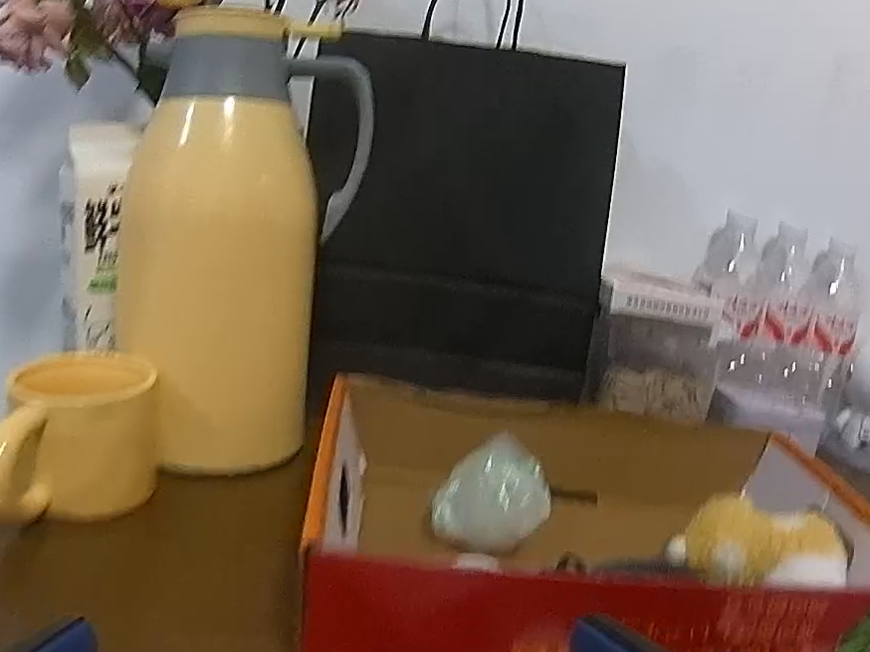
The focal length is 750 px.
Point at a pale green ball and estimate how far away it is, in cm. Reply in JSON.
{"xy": [489, 489], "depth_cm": 40.9}
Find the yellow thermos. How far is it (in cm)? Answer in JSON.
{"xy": [219, 291], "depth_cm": 46.6}
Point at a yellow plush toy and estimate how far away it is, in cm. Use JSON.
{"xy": [759, 544], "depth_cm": 37.0}
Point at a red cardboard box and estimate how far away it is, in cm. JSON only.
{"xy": [473, 616], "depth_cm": 29.2}
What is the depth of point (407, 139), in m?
0.571
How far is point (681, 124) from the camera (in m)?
0.629
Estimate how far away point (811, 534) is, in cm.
36.0
